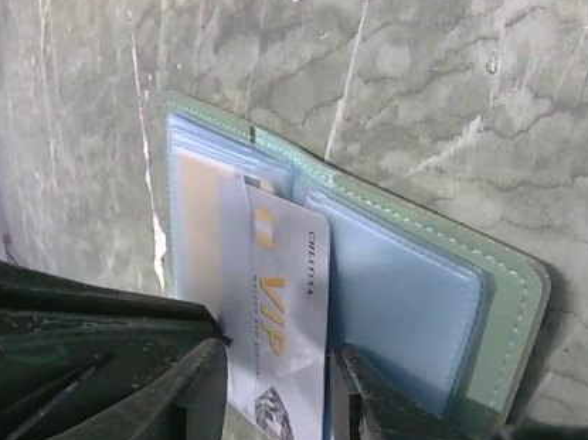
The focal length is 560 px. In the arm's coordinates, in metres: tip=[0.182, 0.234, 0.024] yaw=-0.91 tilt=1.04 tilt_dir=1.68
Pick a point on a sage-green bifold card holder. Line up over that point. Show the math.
Sage-green bifold card holder: pixel (442, 306)
Where the gripper would land: (311, 340)
Gap right in the image ~ 0.038 m
Gap up in the image ~ 0.025 m
Image right, in the arm's axes = (cos(yaw), sin(yaw)) = (cos(-0.91), sin(-0.91)) = (0.614, -0.790)
Image up, in the arm's axes = (-sin(yaw), cos(yaw)) = (0.790, 0.614)
Move = gap right * image right + gap up * image up = 0.038 * (0.614, -0.790) + 0.025 * (0.790, 0.614) = (0.043, -0.015) m
Goal = tip + move = (0.182, 0.234) + (0.043, -0.015) = (0.225, 0.219) m
Length of the move = sqrt(0.043**2 + (-0.015)**2) = 0.046 m
Lined up to begin with (within 0.02 m)? 0.046 >= 0.02, so no
